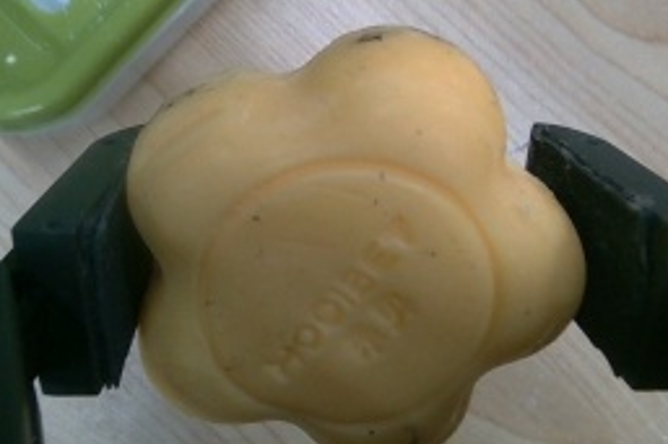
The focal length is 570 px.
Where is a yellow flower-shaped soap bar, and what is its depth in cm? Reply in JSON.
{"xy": [370, 253], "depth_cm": 5.9}
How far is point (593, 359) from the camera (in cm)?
15.6
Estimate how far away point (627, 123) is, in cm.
15.5
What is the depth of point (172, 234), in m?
0.06
